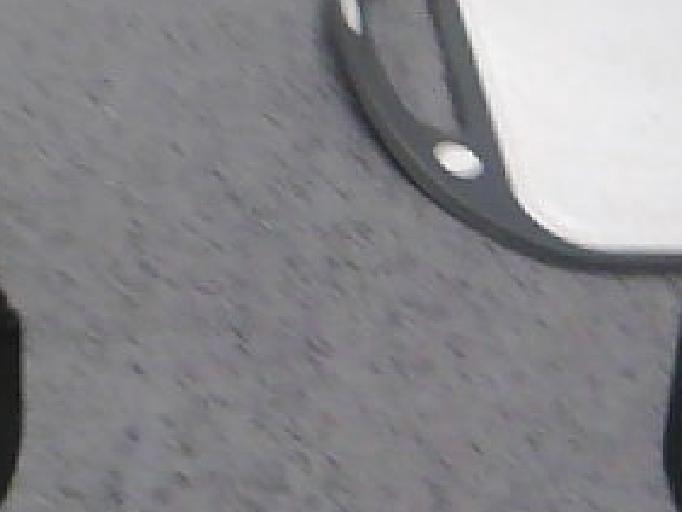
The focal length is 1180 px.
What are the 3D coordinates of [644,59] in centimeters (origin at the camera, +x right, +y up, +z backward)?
(12.6, 8.1, -48.3)

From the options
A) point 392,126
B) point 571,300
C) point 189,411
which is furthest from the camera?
point 392,126

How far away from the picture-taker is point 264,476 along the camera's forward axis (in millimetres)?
330

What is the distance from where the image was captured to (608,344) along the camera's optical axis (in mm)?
380

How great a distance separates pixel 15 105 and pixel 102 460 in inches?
5.90

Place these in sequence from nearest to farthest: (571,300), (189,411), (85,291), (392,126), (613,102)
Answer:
(189,411) → (85,291) → (571,300) → (392,126) → (613,102)

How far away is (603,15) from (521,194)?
0.435ft

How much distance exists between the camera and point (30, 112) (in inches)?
16.41

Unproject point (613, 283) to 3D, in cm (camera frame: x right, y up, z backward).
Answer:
(9.0, -0.9, -39.7)

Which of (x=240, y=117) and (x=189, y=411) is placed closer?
(x=189, y=411)

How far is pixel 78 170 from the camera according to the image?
40.0cm

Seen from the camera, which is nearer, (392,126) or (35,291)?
(35,291)

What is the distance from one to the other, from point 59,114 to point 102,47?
4.3cm

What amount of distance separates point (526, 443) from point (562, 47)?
0.641 ft

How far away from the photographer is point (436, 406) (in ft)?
1.161

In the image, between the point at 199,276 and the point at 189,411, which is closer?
the point at 189,411

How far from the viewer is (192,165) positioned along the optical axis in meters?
0.410

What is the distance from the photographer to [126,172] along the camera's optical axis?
402 mm

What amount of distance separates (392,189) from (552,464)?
4.52 inches

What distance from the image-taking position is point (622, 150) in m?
0.438

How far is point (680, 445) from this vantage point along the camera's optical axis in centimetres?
12.1

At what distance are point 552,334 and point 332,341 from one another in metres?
0.071

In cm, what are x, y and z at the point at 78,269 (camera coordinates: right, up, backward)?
(-8.0, -0.4, -37.1)
